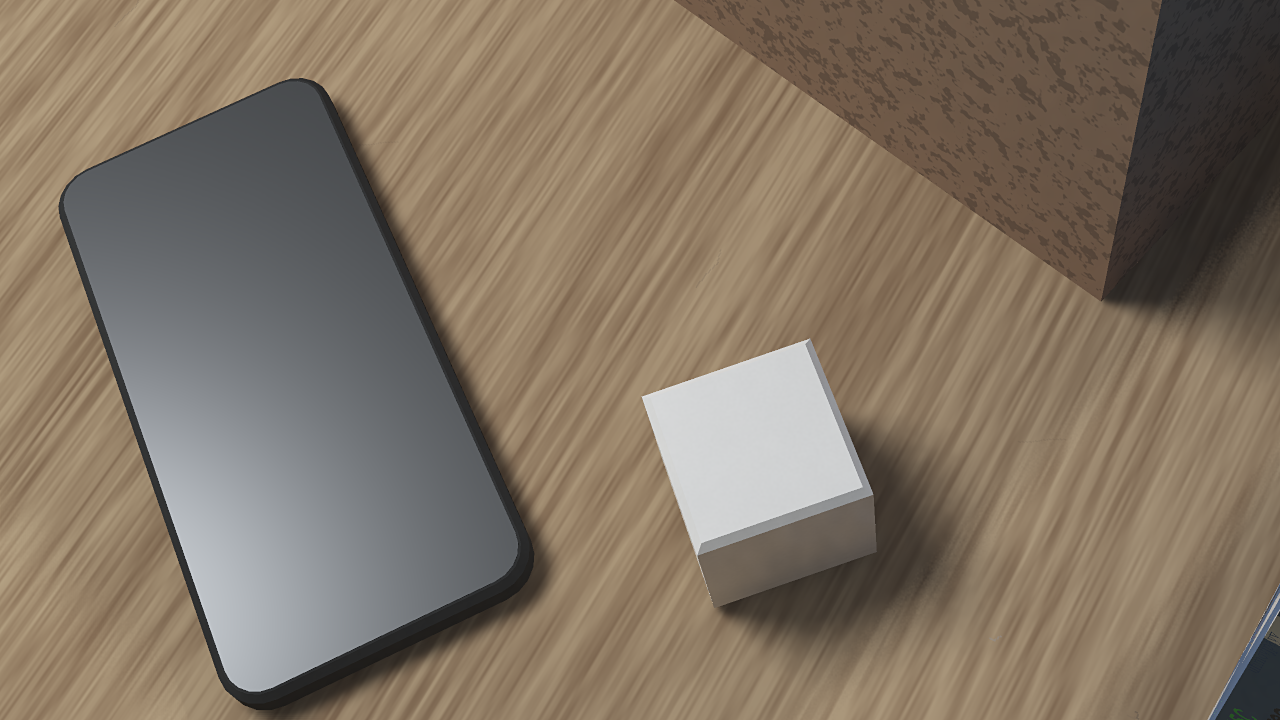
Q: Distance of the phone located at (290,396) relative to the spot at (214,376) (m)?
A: 0.019 meters.
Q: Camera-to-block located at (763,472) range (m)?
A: 0.331 meters.
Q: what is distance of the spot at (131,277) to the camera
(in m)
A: 0.401 meters.
